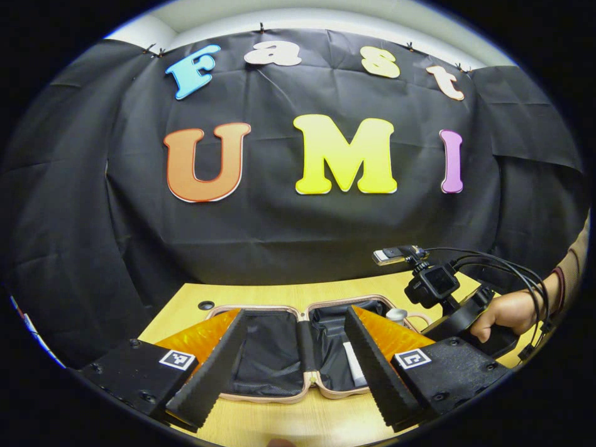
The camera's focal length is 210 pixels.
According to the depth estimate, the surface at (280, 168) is 58 centimetres from the camera.
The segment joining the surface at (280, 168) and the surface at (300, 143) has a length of 11 centimetres.
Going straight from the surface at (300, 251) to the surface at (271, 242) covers 10 centimetres.
